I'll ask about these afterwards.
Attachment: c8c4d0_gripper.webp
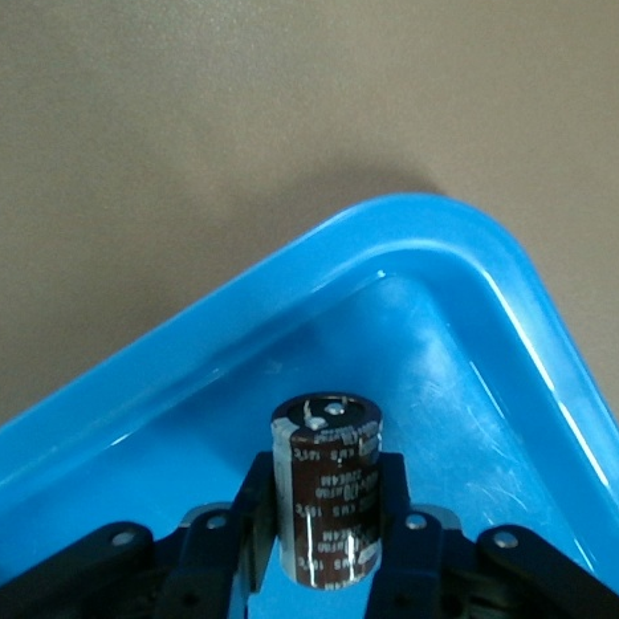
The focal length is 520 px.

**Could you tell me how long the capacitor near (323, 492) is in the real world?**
Around 0.052 metres.

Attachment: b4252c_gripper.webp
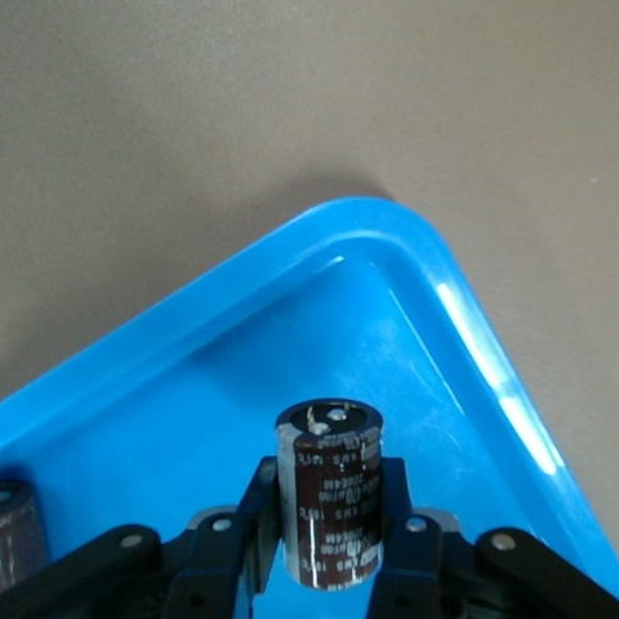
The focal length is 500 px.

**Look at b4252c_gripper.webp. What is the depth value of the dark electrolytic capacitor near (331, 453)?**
Around 0.126 metres.

